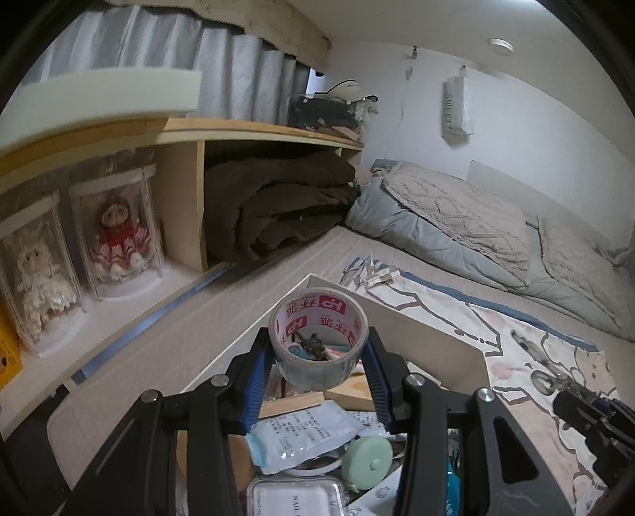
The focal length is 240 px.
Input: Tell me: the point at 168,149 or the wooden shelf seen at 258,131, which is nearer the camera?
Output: the point at 168,149
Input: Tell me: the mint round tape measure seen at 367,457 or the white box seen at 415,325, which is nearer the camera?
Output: the mint round tape measure
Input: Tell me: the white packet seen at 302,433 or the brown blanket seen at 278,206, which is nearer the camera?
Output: the white packet
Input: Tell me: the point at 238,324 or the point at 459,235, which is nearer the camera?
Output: the point at 238,324
